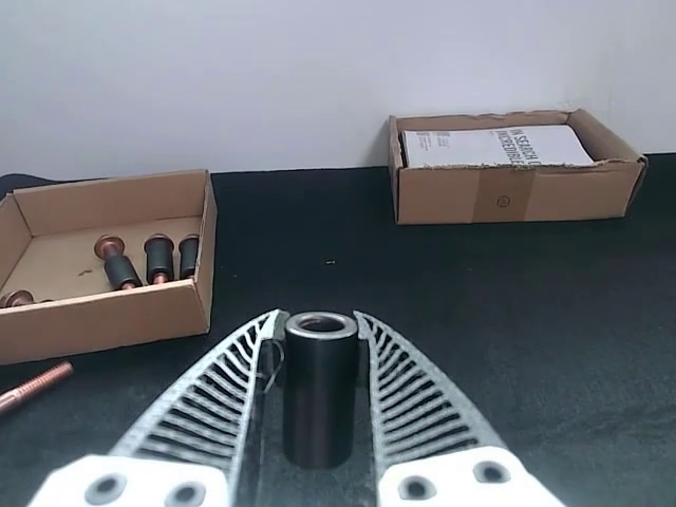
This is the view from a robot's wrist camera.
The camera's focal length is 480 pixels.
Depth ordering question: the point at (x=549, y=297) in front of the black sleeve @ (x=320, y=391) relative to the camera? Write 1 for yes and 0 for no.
0
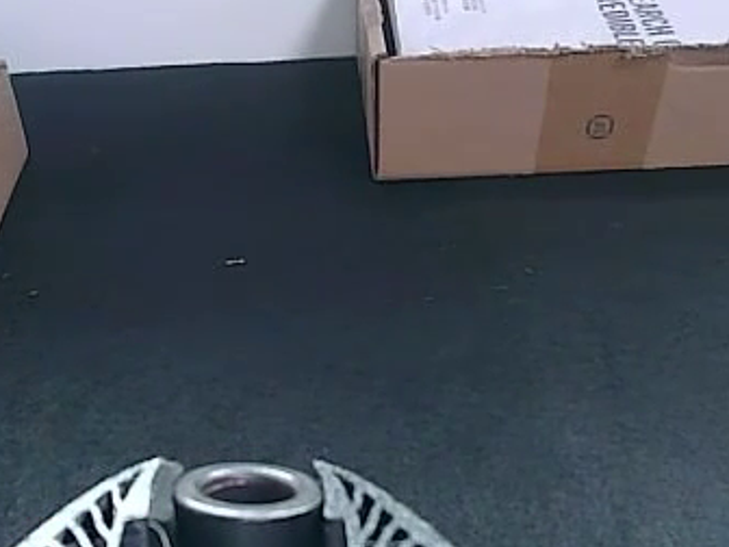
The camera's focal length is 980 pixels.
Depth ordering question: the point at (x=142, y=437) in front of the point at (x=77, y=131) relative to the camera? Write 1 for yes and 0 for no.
1
